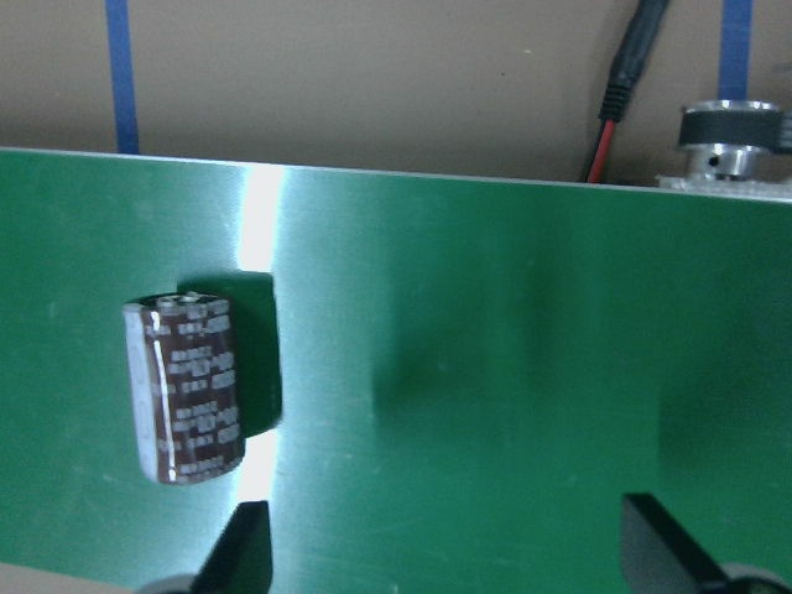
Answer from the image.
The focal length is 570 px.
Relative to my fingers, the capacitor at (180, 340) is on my left.
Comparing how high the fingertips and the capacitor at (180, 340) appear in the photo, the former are lower.
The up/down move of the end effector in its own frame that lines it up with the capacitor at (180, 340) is 45 millimeters up.
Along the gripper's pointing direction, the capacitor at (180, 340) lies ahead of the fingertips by 12 millimeters.
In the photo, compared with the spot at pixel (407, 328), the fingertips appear lower.
